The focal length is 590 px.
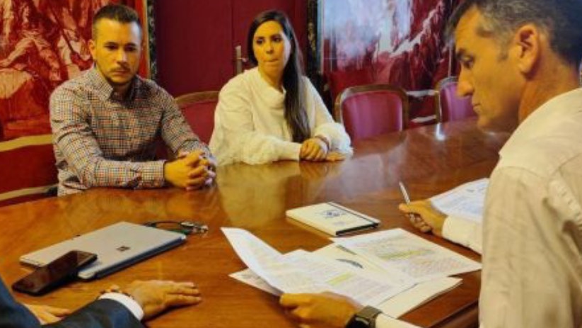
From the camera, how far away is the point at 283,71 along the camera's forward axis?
282cm

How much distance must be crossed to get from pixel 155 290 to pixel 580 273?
2.36 ft

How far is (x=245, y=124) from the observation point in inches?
103

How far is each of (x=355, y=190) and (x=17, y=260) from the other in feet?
3.27

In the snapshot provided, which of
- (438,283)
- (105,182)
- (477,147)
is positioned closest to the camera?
(438,283)

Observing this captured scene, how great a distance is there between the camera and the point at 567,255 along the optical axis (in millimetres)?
779

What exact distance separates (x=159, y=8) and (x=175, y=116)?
1.30m

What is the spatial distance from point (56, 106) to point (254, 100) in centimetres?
91

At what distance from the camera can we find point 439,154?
7.72 feet

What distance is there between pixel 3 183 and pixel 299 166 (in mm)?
1596

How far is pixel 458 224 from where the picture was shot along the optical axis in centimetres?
145

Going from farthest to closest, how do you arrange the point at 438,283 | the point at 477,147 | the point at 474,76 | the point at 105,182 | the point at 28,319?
the point at 477,147 > the point at 105,182 > the point at 438,283 > the point at 474,76 > the point at 28,319

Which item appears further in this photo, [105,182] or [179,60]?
[179,60]

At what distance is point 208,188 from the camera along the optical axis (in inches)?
74.9

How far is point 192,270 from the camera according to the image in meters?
1.26

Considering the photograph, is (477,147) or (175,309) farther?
(477,147)

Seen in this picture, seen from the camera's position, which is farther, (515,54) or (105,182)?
(105,182)

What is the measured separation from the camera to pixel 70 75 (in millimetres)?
3011

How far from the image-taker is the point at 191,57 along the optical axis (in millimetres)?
3697

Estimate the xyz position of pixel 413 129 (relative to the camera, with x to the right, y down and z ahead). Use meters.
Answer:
(0.59, -0.17, 2.85)

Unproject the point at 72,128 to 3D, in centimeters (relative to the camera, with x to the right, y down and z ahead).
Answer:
(-77, -12, 212)

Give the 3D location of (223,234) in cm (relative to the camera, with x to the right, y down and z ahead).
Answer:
(-17, 18, 147)

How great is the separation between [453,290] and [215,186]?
0.96 metres
